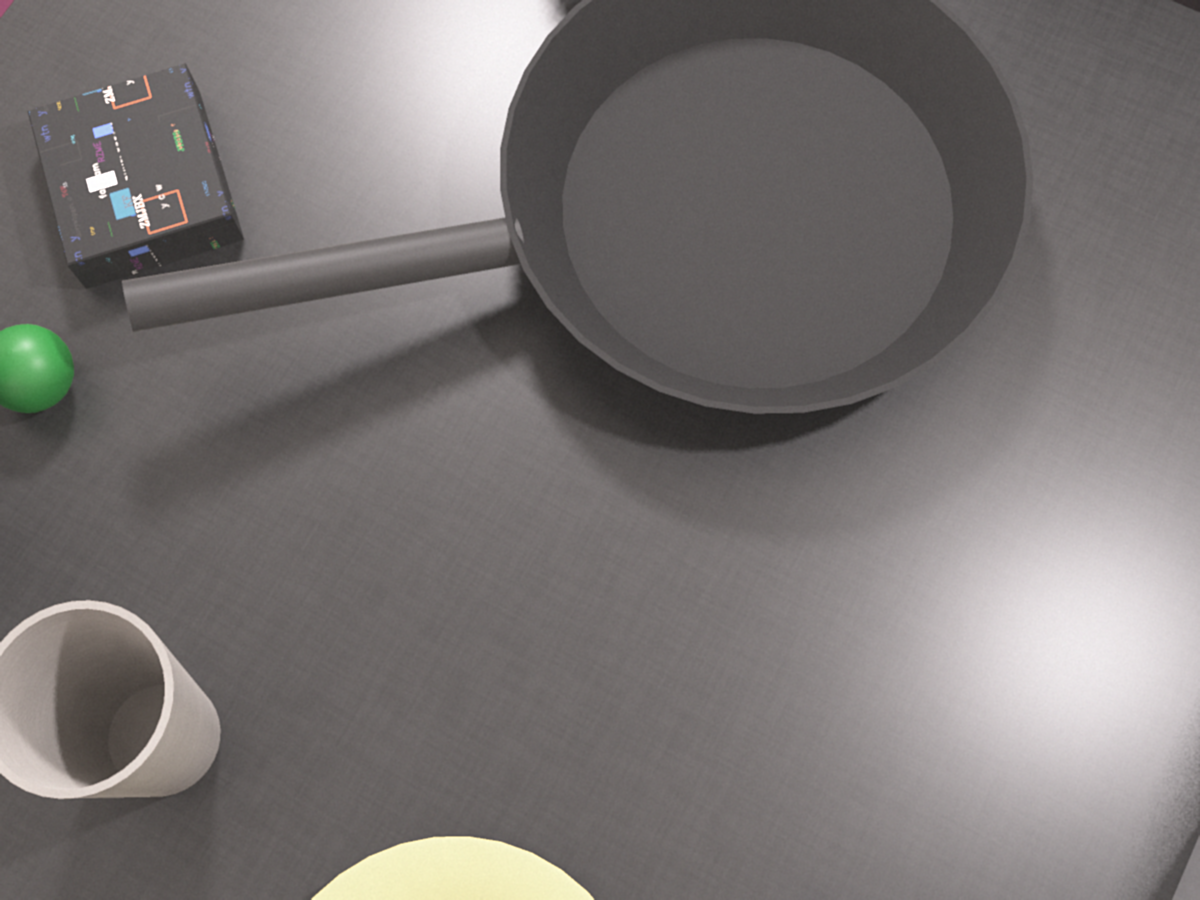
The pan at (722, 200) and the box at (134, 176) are 27.6cm apart.
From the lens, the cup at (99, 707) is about 62.3cm away.
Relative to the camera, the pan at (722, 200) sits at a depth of 71.2cm.
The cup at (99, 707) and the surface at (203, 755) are 5.1cm apart.
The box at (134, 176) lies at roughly 69.4cm from the camera.
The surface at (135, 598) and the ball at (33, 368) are 11.0cm apart.
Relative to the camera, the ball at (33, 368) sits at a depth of 65.4cm.
